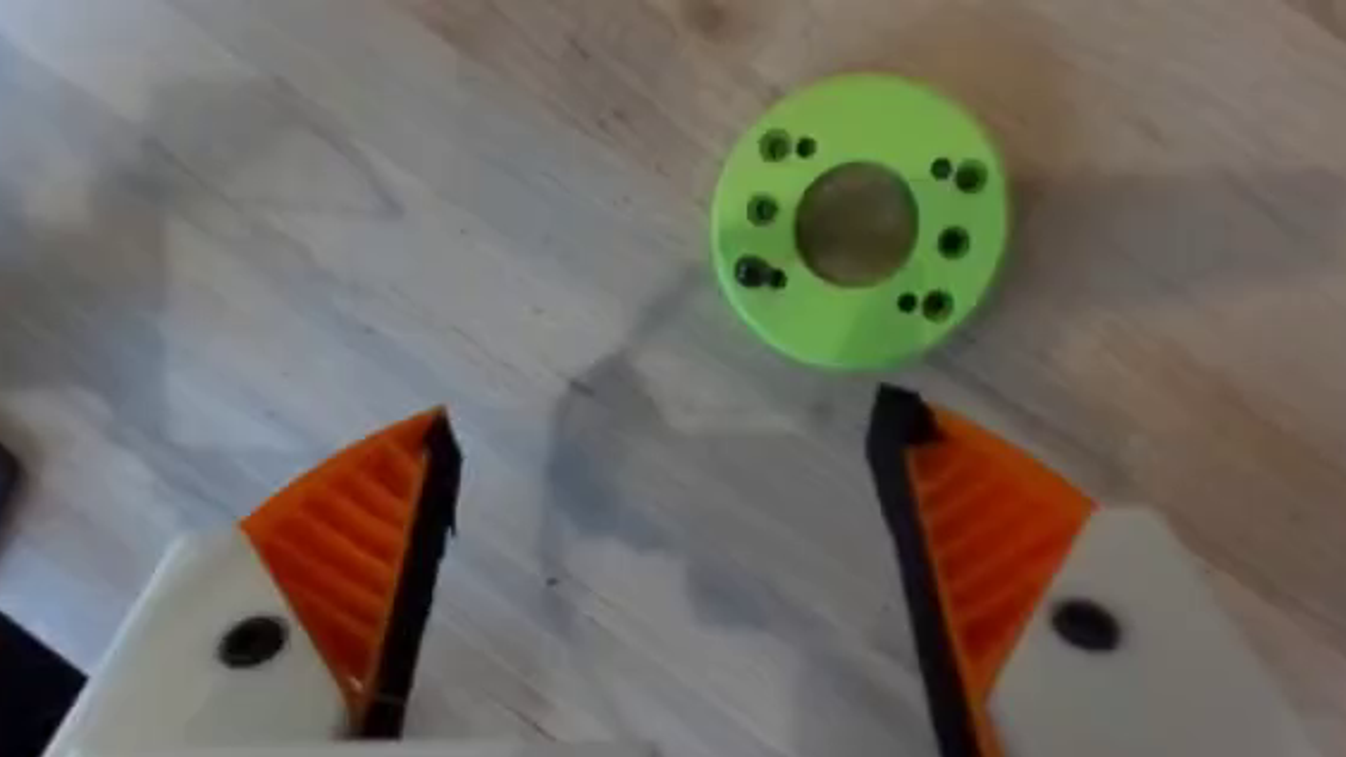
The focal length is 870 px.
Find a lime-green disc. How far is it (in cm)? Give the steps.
Pixel: (860, 220)
Edges: (753, 328), (966, 116)
Span in pixels = √((966 − 753)² + (328 − 116)²) = 301 px
Physical span ≈ 9.2 cm
Depth = focal length × physical span ÷ span in pixels = 870 × 9.2 ÷ 301 = 26.6 cm
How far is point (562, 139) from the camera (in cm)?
30.9
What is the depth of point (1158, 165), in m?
0.279
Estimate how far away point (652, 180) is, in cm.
30.6
